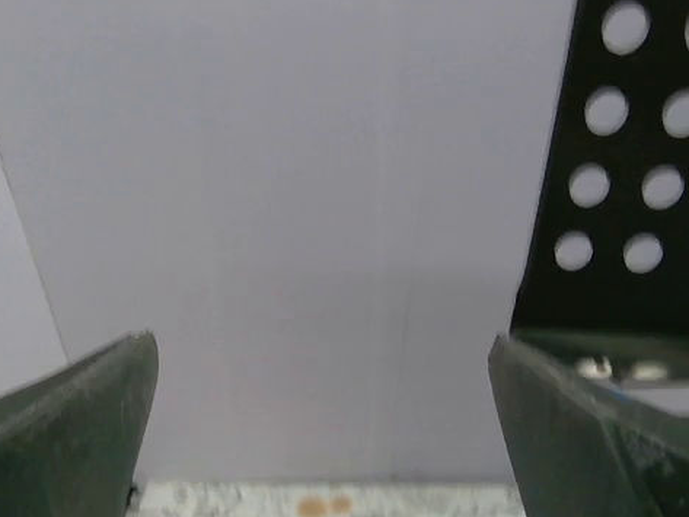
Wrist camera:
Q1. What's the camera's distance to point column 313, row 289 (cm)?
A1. Maybe 66.8 centimeters.

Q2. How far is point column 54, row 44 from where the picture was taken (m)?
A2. Close to 0.523 meters.

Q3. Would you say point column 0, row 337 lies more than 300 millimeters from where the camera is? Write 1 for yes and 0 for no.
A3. 1

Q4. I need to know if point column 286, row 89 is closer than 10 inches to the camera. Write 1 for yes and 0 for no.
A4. 0

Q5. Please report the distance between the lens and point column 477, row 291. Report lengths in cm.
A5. Point column 477, row 291 sits about 67.4 centimeters away.

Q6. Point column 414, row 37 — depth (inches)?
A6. 20.9 inches, roughly.

